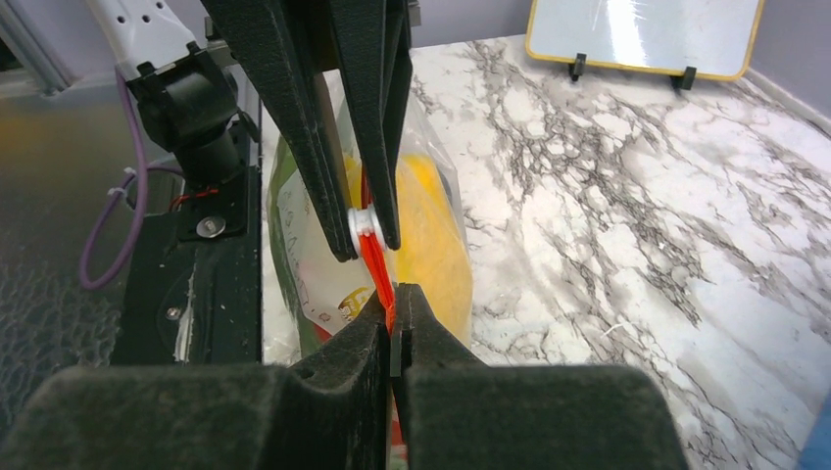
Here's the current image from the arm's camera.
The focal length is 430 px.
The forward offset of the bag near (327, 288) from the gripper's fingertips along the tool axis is 0.6 inches.
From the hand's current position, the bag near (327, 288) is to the left.
